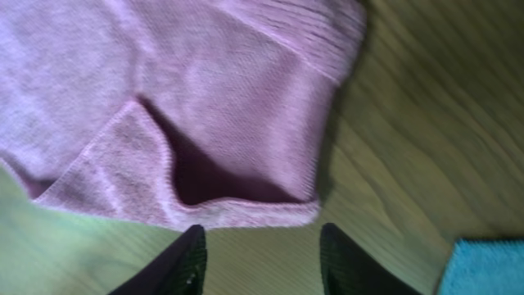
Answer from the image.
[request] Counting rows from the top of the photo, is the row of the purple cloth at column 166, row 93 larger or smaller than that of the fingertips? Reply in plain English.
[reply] The row number is smaller for the purple cloth at column 166, row 93.
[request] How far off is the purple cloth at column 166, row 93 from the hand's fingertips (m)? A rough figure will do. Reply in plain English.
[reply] The gap from the gripper tips to the purple cloth at column 166, row 93 is around 0.11 metres.
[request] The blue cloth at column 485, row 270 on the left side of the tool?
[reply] no
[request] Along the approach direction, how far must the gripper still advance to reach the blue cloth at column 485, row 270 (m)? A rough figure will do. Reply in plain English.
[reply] The remaining forward travel before the fingers are even with the blue cloth at column 485, row 270 is 0.06 metres.
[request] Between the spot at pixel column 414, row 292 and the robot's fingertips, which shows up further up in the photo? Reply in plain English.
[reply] The robot's fingertips are further up in the photo.
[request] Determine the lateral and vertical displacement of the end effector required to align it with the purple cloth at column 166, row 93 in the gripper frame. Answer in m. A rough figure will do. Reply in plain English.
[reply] The in-plane displacement from the gripper axis to the purple cloth at column 166, row 93 amounts to 0.06 metres left and 0.03 metres up.
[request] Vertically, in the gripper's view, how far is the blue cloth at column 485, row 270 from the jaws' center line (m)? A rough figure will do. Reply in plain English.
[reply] Seen from the wrist camera, the blue cloth at column 485, row 270 sits off the gripper axis vertically, at 0.09 metres down.
